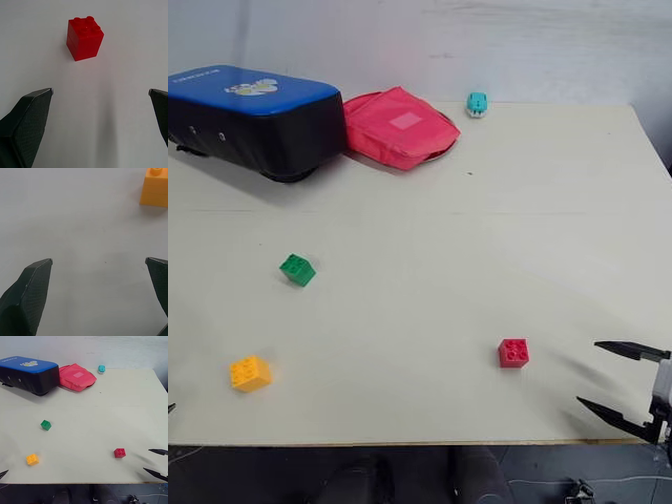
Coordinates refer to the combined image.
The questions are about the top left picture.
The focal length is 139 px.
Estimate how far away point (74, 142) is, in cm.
12.8
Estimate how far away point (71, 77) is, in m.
0.164
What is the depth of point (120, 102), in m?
0.162
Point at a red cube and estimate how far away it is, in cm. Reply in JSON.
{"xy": [84, 38], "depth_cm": 15.1}
